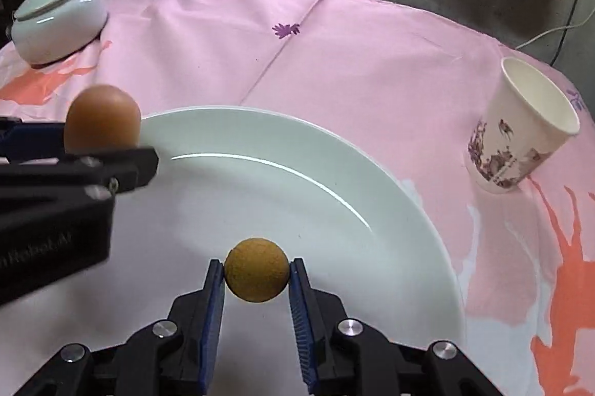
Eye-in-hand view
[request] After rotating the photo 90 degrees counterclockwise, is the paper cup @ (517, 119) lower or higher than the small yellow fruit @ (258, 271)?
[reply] Higher
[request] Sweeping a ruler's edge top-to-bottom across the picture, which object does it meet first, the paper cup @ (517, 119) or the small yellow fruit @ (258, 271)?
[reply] The paper cup
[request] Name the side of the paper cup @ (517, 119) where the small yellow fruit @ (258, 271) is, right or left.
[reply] Left
